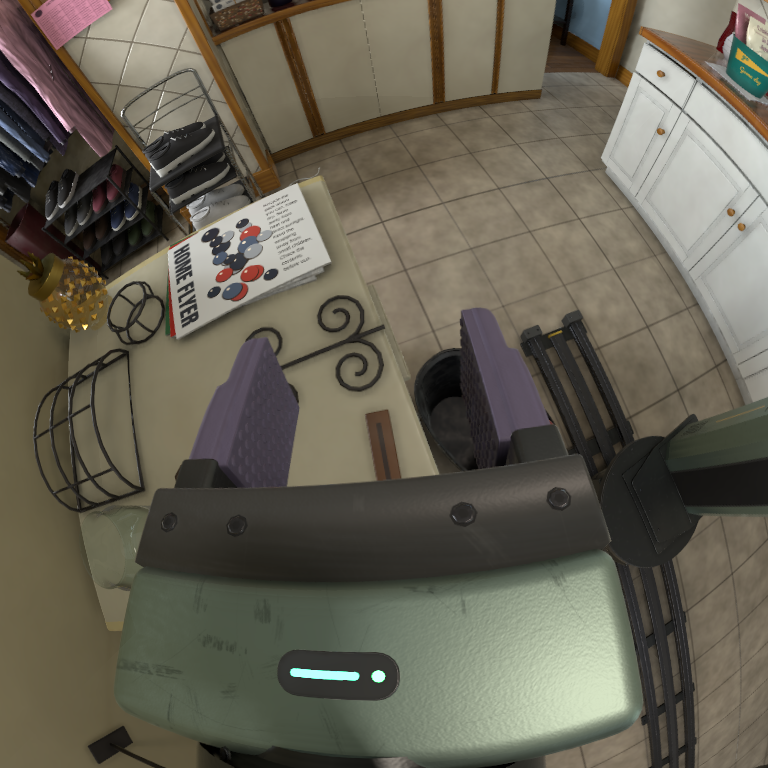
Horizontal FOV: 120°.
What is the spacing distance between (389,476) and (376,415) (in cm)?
7.6

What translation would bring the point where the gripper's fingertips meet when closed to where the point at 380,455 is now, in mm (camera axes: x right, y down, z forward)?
(1, 93, 302)

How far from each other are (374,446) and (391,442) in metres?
0.021

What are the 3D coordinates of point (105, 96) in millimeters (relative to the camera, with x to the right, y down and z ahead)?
(-1136, -1173, 848)

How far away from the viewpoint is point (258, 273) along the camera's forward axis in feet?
1.697

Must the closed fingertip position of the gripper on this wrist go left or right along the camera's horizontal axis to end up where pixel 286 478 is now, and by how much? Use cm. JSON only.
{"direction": "left", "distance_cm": 2.9}

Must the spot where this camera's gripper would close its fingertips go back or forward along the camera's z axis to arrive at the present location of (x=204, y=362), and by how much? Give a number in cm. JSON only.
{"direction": "forward", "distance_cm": 37.4}

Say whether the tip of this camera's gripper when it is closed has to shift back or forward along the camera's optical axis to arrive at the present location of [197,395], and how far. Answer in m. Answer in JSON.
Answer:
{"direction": "forward", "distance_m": 0.360}

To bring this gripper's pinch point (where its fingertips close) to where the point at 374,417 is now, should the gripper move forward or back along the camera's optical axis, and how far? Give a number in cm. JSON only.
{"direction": "forward", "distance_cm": 31.5}

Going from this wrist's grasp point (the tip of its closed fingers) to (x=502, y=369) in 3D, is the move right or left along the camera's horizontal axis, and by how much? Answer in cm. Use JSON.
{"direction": "right", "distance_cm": 3.6}

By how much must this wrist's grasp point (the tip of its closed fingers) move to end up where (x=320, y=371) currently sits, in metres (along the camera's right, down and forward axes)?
(-0.079, -0.009, 0.346)

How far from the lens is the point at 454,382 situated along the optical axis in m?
1.185

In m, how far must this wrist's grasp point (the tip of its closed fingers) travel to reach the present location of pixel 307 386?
0.356

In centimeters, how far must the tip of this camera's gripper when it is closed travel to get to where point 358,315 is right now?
37.3

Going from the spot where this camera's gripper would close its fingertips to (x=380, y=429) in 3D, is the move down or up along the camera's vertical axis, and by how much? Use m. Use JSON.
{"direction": "down", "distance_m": 0.062}

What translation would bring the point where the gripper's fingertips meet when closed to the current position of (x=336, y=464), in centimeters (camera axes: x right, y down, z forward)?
(-5.4, 10.6, 31.0)

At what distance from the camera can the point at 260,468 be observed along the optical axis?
0.338ft

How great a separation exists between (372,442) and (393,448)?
2.7 cm

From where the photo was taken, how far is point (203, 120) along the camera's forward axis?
120.2 cm

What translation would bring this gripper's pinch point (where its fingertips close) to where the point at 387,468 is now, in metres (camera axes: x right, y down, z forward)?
(0.009, 0.108, 0.296)
